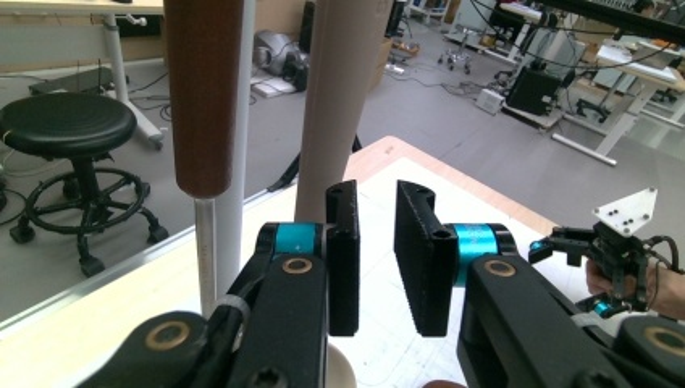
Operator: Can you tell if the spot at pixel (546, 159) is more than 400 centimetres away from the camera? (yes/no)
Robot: No.
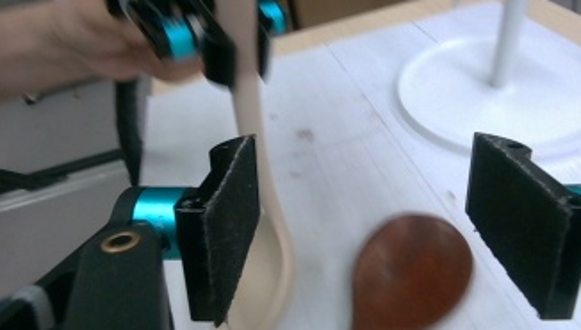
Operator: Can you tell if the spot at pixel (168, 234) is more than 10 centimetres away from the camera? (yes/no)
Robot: No.
